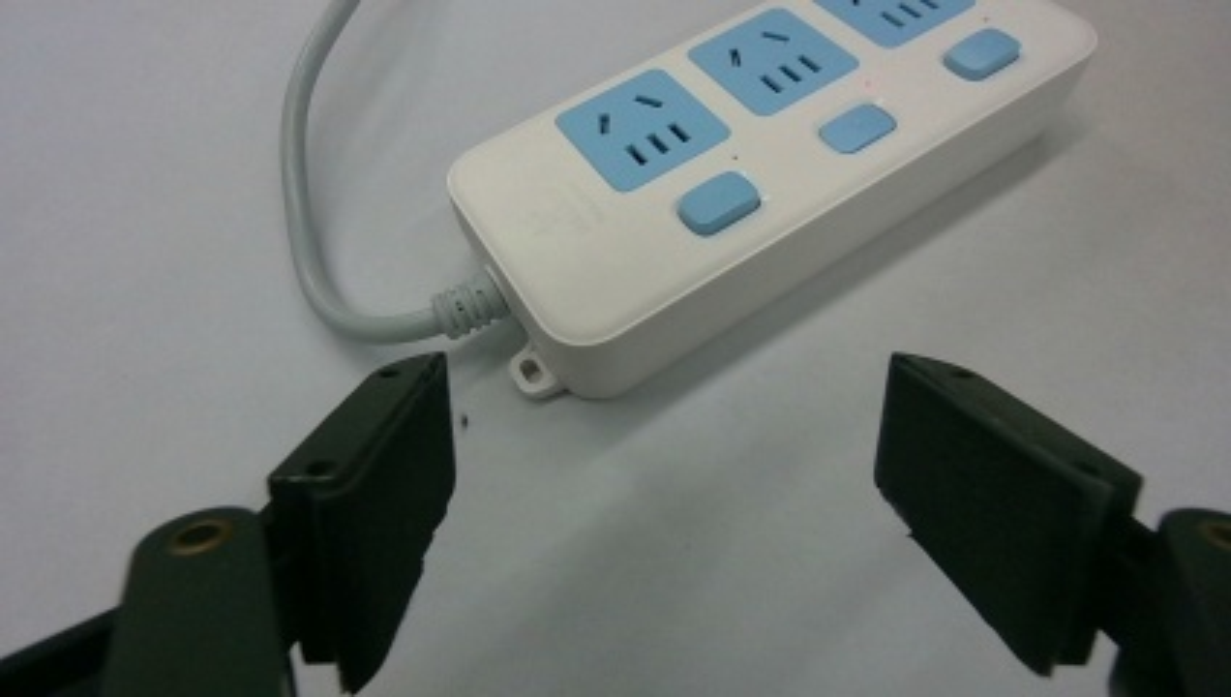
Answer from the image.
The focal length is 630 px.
Prompt: Quick question, how long is the blue switch button at x=724, y=198?
Response: 1.9cm

Prompt: what is distance of the blue switch button at x=724, y=198 to the camera
A. 14.5cm
B. 51.5cm
C. 27.4cm
D. 97.1cm
Response: A

